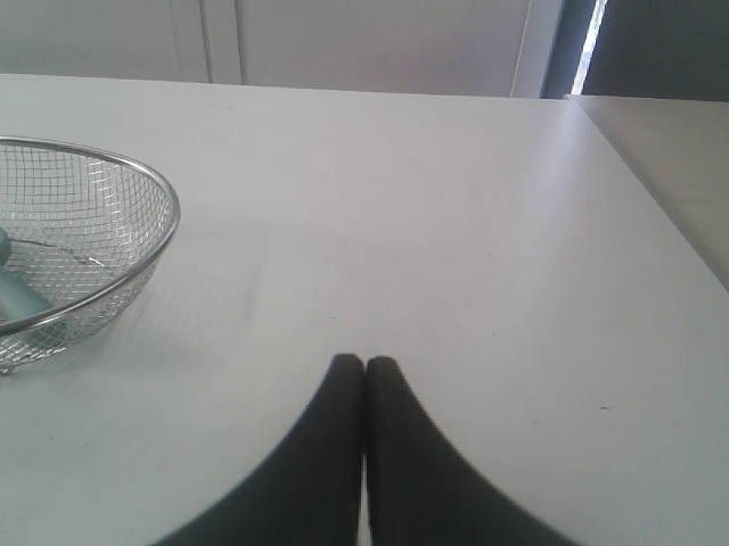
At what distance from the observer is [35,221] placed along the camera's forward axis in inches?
16.62

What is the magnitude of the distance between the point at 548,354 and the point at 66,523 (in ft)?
0.877

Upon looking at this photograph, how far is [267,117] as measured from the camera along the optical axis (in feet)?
2.048

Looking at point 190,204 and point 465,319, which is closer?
point 465,319

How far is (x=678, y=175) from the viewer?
0.568 m

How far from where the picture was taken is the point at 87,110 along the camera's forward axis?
623 mm

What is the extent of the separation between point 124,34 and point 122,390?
0.833 m

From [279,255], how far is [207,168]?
0.514ft

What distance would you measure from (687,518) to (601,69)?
2.663 ft

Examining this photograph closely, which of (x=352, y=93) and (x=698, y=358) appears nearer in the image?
(x=698, y=358)

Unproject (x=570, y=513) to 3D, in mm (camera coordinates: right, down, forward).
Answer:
(96, 122, 262)

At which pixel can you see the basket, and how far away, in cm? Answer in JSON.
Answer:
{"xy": [149, 188], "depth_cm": 37.7}

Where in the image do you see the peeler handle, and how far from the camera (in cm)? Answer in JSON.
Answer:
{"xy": [17, 298], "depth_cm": 36.0}

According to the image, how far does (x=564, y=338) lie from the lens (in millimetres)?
356

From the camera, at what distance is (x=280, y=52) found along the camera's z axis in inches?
38.13

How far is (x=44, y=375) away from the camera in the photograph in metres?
0.317

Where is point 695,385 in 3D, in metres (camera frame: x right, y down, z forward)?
(0.192, 0.079, 0.328)

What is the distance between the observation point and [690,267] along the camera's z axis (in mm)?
422

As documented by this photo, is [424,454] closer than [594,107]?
Yes
